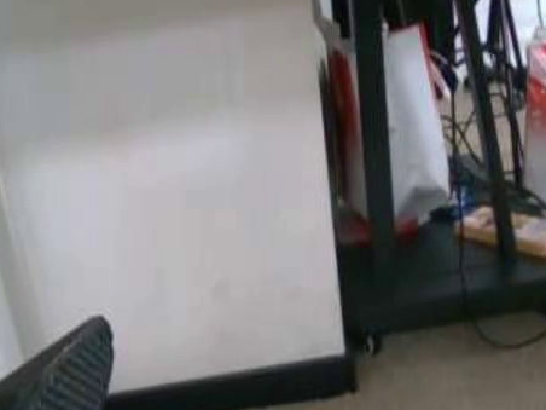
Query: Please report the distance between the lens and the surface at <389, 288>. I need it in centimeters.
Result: 98.7 cm or so.
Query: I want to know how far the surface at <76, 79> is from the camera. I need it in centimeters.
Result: The surface at <76, 79> sits about 81.0 cm away.
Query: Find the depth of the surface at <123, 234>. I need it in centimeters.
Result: Around 85.5 cm.
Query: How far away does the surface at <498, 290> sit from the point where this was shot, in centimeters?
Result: Around 92.6 cm.
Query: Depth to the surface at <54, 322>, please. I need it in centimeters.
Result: About 88.1 cm from the camera.
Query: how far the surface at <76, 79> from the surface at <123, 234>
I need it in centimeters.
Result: My estimate is 17.0 cm.
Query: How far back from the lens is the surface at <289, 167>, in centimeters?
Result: That's 83.6 cm.
